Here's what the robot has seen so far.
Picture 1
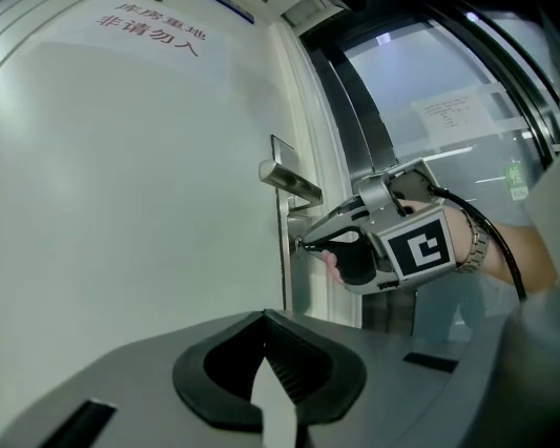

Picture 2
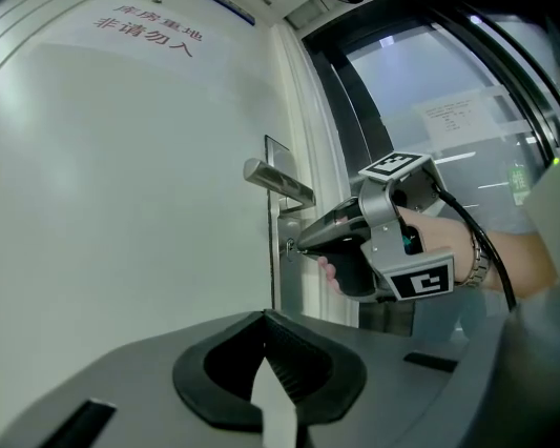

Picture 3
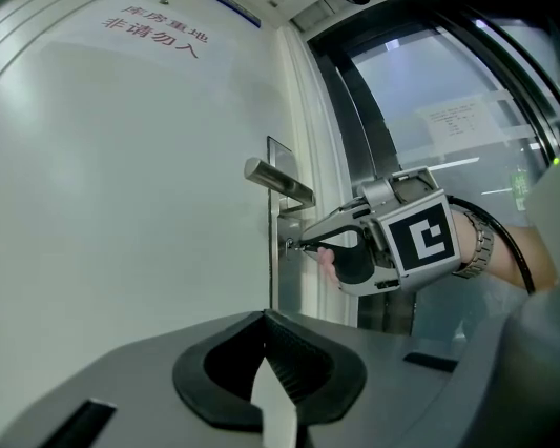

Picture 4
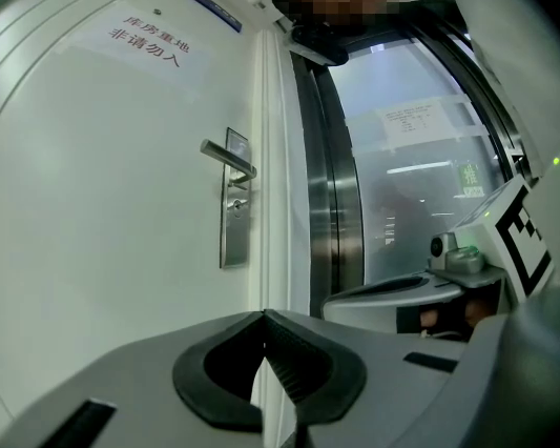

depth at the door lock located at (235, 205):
332mm
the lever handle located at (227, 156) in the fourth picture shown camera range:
255mm
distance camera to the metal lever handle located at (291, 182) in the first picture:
173mm
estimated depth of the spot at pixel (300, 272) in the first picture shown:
259mm
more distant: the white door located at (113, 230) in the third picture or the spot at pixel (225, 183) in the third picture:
the spot at pixel (225, 183) in the third picture
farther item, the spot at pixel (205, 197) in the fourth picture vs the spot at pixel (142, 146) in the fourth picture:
the spot at pixel (205, 197) in the fourth picture
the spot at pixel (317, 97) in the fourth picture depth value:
771mm
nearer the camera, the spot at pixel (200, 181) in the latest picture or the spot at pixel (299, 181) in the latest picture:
the spot at pixel (200, 181) in the latest picture
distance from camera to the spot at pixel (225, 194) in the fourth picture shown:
316mm
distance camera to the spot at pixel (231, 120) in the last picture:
356mm
